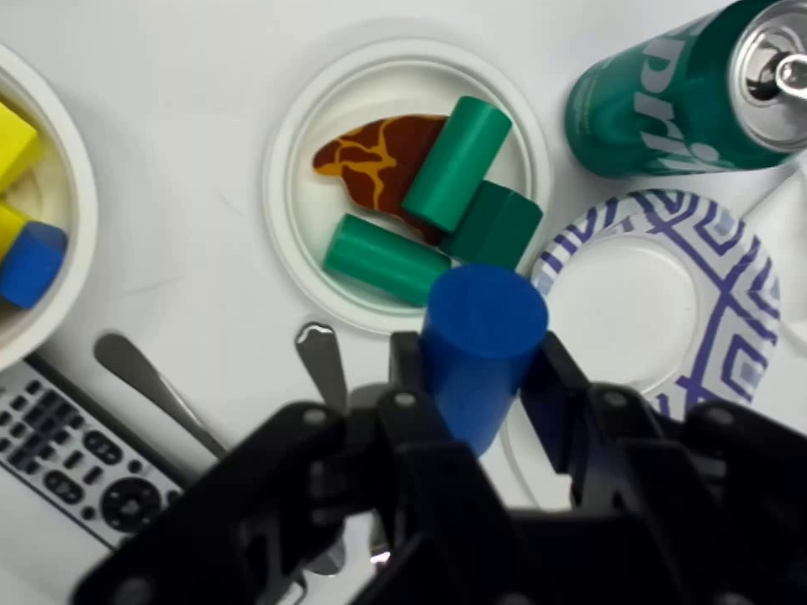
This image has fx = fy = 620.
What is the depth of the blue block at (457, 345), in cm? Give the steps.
Real size: about 2.7 cm
Opposite edges: (422, 329), (522, 376)
Apparent size = sqrt((522 - 422)^2 + (376 - 329)^2) = 110 px
Depth = focal length * real size / apparent size = 620 * 2.7 / 110 = 15.2 cm
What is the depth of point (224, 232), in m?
0.322
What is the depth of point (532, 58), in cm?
33.1
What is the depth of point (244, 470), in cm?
10.4
